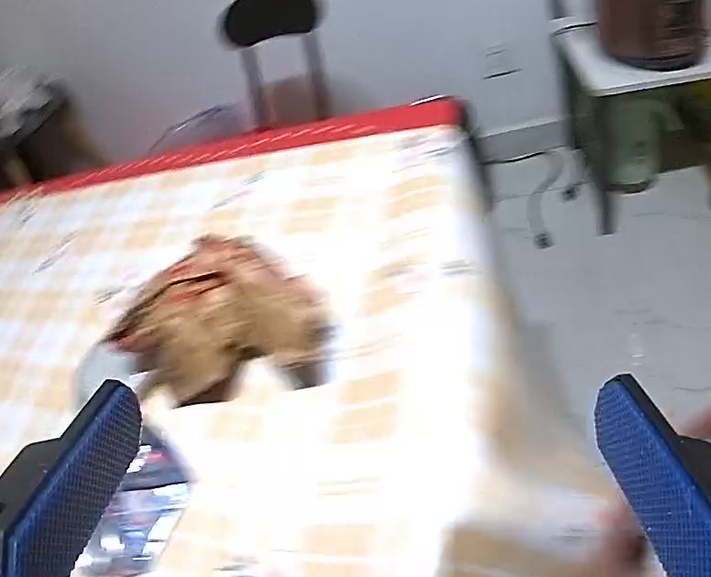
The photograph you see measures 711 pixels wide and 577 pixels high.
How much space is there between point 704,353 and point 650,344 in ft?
0.406

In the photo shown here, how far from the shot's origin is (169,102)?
59.26 inches

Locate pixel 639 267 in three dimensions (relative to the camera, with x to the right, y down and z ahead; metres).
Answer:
(0.665, -0.034, 1.211)

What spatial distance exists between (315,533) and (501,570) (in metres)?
0.108

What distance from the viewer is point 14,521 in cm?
6.8

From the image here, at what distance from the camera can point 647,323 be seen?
1115 mm

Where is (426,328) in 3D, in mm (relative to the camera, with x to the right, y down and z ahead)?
(46, 26, 365)

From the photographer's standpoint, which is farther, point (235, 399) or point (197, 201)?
point (197, 201)

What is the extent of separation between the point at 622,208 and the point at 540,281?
320mm

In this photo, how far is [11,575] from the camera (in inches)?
2.44

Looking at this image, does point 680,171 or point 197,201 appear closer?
point 197,201

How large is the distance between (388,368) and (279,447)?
3.60 inches

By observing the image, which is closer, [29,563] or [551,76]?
[29,563]

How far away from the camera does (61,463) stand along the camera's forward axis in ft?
0.272

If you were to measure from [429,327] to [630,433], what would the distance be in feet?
0.879

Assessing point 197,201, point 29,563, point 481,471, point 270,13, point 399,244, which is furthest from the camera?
point 270,13

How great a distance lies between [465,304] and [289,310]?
117 mm

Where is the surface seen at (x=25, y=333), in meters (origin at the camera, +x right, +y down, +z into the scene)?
(-0.367, 0.060, 0.554)

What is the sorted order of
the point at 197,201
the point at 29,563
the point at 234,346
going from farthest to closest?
the point at 197,201 > the point at 234,346 > the point at 29,563

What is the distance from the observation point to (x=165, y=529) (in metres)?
0.349

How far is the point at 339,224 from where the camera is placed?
503 mm

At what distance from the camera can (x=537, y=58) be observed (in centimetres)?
136.4

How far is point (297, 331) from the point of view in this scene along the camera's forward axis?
36.8 centimetres
